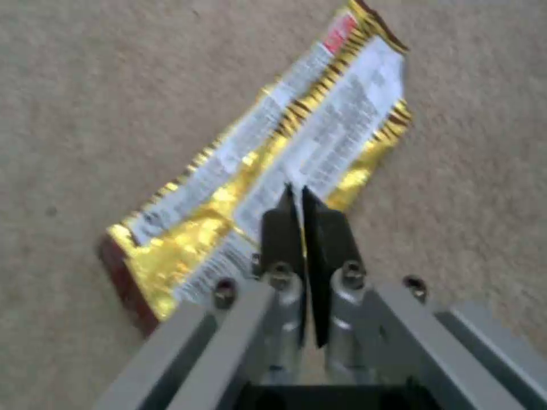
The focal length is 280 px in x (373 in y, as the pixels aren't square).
### Could you tell me how far apart the shiny gold-and-silver snack wrapper at column 256, row 183 and pixel column 125, row 323 really are, in centimetres? Roughly is fine.
approx. 8 cm

### pixel column 125, row 323 vs pixel column 289, row 166, which is further away
pixel column 289, row 166

### How far does pixel column 34, row 205 lie from the point of view of this shot, in centimetres? Roughly is fine.
approx. 14 cm

### Estimate how far from the lens the shiny gold-and-silver snack wrapper at column 256, row 183 is. Measure in centimetres. Roughly is fine.
approx. 16 cm

